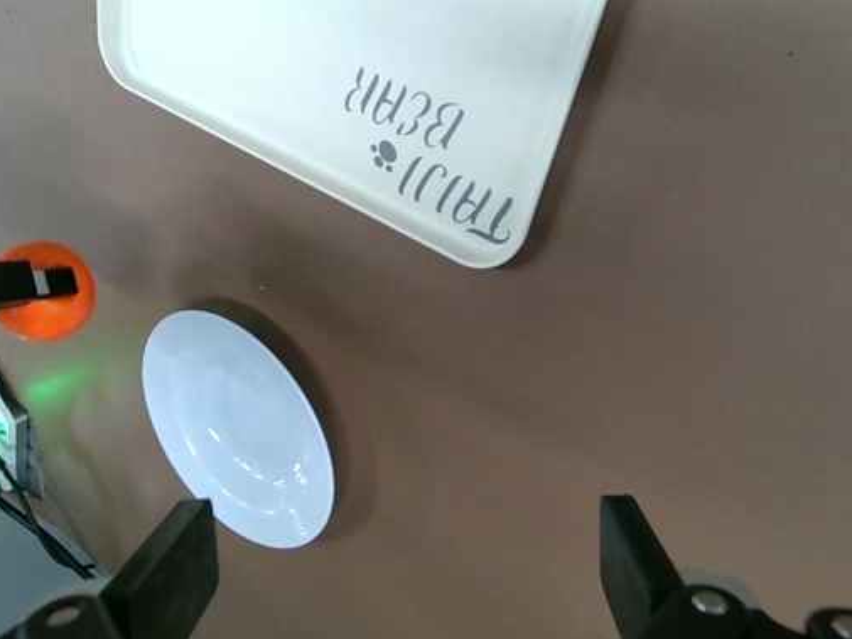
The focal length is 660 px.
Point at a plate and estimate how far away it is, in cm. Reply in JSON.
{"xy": [237, 427], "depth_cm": 57.2}
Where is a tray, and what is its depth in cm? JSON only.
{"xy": [378, 26], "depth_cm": 38.5}
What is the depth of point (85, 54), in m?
0.542
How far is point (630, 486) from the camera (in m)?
0.396
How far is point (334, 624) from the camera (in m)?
0.613
